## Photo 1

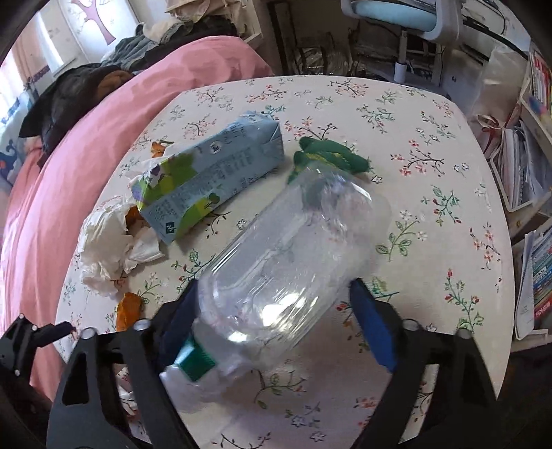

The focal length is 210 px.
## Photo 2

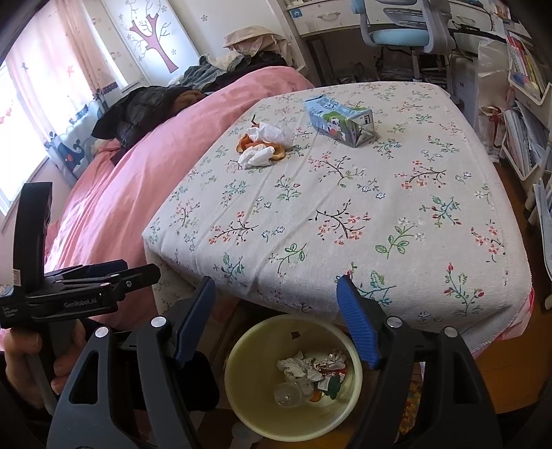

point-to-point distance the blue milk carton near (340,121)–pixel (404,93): 9.5 inches
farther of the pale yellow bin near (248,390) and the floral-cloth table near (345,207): the pale yellow bin
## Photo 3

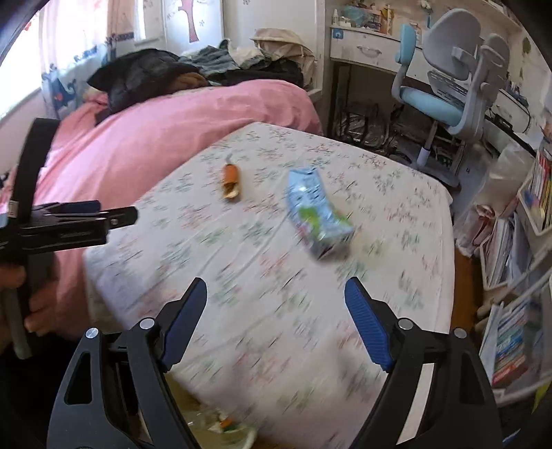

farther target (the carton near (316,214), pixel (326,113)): pixel (326,113)
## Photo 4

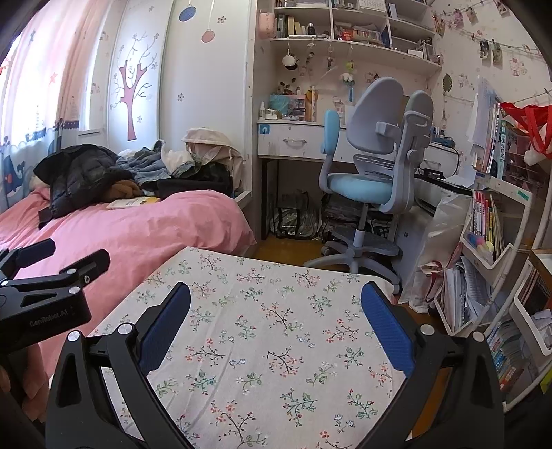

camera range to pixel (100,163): 27.8 inches
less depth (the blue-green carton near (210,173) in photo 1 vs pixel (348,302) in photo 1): pixel (348,302) in photo 1
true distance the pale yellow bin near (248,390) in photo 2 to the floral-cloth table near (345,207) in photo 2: 13.6 inches
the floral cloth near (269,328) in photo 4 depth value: 12.2 inches
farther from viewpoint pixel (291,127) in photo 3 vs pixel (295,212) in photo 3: pixel (291,127) in photo 3
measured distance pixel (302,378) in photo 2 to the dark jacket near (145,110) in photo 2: 46.6 inches
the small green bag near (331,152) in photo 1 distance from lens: 6.1 inches
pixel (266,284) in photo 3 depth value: 8.8 inches
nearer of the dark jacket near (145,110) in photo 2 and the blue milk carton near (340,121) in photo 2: the blue milk carton
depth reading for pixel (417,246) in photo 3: 9.8 inches
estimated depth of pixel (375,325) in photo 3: 2.9 inches
